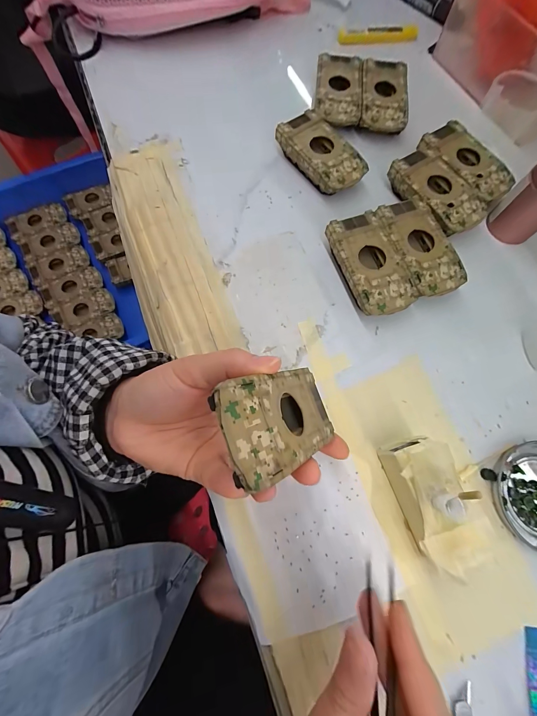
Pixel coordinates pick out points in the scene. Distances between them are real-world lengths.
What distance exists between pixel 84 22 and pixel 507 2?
0.47m

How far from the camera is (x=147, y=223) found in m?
0.29

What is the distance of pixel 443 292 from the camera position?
0.26 meters

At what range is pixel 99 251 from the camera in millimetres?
532

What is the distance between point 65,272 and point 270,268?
428 mm

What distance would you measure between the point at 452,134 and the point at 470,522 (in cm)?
36.2

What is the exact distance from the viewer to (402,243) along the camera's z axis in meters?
0.27

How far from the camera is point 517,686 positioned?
0.20 meters

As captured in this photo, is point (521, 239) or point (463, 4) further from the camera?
point (463, 4)

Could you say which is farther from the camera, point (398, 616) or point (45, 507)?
point (45, 507)

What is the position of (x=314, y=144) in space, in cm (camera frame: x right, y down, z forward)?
(4.7, -22.0, 31.0)

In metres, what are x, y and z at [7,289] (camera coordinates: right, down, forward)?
(-0.441, -0.116, 0.505)

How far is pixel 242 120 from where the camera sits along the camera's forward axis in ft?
1.88

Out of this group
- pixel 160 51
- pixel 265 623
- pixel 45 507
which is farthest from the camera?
pixel 160 51

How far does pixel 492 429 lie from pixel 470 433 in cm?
2.0

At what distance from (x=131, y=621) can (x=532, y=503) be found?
0.32m

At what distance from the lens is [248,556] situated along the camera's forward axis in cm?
21.5

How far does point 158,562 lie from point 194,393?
0.22m

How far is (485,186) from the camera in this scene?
294 millimetres

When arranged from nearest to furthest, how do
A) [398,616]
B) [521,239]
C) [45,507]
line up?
[398,616] < [45,507] < [521,239]

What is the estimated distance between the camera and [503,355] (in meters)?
0.27

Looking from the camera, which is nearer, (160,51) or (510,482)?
(510,482)

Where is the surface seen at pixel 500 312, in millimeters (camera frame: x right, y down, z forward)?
(216, -43, 279)
